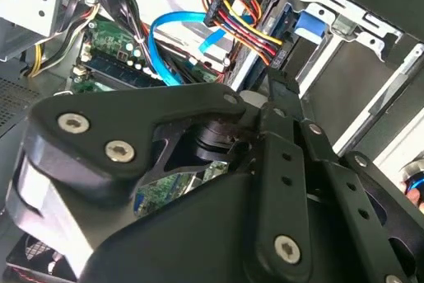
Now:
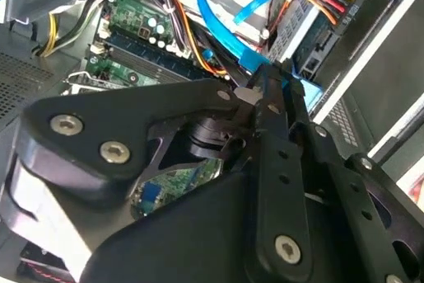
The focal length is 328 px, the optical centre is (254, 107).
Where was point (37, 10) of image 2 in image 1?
[14, 48]
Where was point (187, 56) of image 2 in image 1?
[161, 78]
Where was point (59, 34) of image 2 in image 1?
[46, 56]
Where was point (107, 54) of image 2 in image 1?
[89, 75]
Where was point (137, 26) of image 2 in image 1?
[116, 50]
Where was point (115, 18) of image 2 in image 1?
[96, 42]
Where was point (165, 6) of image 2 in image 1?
[135, 37]
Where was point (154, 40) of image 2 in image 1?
[131, 63]
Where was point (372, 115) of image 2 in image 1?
hidden
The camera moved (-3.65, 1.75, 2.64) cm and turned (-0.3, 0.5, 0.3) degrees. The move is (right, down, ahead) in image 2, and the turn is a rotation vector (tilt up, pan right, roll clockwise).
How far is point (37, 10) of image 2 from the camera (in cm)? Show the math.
Same point in image 1: (14, 48)
Lens distortion: small
Without the rotation = (14, 48) rotated by (0.3, -0.5, -0.3) degrees = (9, 47)
Shift in y = 47 − 10 = 37 px
Pixels from centre = 47 − 107 = -60 px
Depth = (focal length × move down − pixels from centre × move ahead) ÷ shift = (328 × 1.75 − (-60) × 2.64) ÷ 37 = (574 − (-158.4)) ÷ 37 = 732.4 ÷ 37 = 19.8 cm
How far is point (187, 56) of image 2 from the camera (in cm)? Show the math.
Same point in image 1: (161, 78)
Lens distortion: small
Without the rotation = (161, 78) rotated by (0.3, -0.5, -0.3) degrees = (158, 77)
Shift in x = 158 − 187 = -29 px
Pixels from centre = 158 − 254 = -96 px
Depth = (focal length × move right − pixels from centre × move ahead) ÷ shift = (328 × (-3.65) − (-96) × 2.64) ÷ (-29) = (-1197.2 − (-253.44)) ÷ (-29) = -943.76 ÷ (-29) = 32.5 cm
